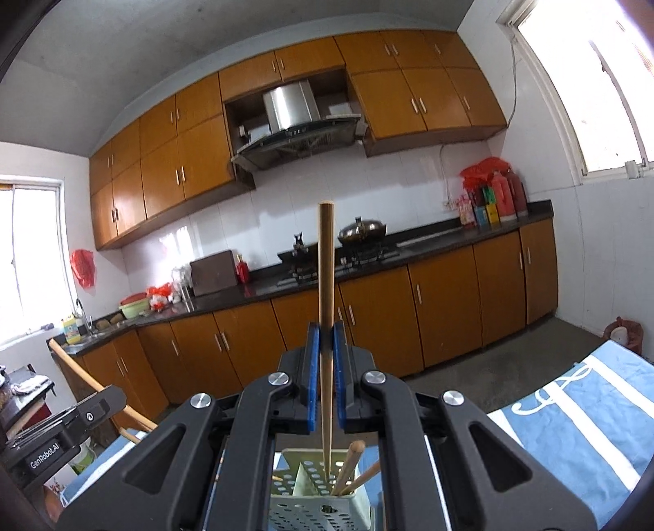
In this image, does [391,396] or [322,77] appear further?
[322,77]

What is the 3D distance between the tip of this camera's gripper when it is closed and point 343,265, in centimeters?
130.1

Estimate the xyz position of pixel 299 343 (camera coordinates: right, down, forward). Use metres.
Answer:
(-0.151, 0.436, 1.352)

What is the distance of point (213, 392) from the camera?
1435mm

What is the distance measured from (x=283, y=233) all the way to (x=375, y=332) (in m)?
0.994

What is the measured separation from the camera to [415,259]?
126.6cm

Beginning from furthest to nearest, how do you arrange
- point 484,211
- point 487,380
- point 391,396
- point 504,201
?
point 484,211 > point 504,201 > point 487,380 > point 391,396

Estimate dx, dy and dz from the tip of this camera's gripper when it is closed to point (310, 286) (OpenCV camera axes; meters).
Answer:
(-0.083, 0.076, 1.176)

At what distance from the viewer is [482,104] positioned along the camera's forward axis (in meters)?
1.300

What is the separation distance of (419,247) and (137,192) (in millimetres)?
2084

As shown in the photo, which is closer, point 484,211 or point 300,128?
point 300,128

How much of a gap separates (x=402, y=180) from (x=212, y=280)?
165.1 centimetres

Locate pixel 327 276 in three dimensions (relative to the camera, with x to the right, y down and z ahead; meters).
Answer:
(0.000, 0.005, 0.105)

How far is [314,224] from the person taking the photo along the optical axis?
6.011 ft

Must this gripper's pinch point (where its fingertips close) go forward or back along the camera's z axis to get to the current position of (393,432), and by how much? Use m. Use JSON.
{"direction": "back", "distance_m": 0.077}

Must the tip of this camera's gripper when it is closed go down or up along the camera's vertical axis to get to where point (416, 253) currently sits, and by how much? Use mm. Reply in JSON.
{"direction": "up", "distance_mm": 97}

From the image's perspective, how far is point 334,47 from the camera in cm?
130.8

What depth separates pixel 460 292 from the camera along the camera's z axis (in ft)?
4.181

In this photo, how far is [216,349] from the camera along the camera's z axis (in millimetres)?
1383

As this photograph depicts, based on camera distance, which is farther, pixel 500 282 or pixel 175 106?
pixel 175 106

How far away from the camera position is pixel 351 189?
1.790 m

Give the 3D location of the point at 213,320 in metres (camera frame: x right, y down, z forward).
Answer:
(-0.667, 0.328, 1.360)

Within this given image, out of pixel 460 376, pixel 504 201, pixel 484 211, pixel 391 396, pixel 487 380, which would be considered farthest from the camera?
pixel 484 211

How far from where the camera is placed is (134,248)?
1956 millimetres

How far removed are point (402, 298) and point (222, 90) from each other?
1.850 metres

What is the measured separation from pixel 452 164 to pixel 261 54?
5.586ft

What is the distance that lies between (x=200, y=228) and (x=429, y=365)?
197.4 cm
